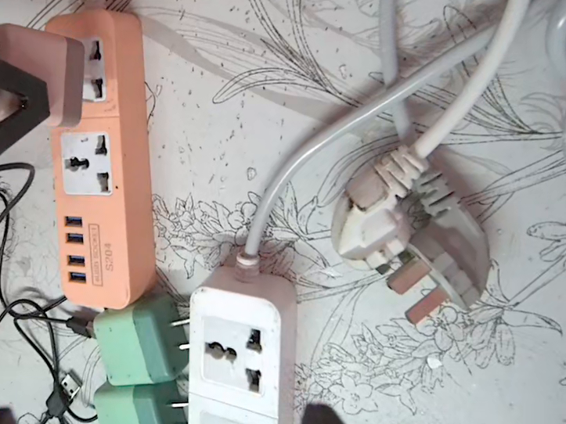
Under 80 centimeters from the camera, pixel (52, 231)?
1) Yes
2) No

1

Which is nearest the camera out of pixel (352, 206) and pixel (202, 247)?
1) pixel (202, 247)
2) pixel (352, 206)

2

Work out whether pixel (19, 127) or pixel (443, 280) is the more distant one.
1) pixel (443, 280)
2) pixel (19, 127)

1

In this picture, how far from the camera is pixel (346, 238)?
1) 26 centimeters
2) 12 centimeters
3) 17 centimeters

1

What distance is pixel (291, 112) from the camera at?
1) 28 centimeters
2) 13 centimeters

1

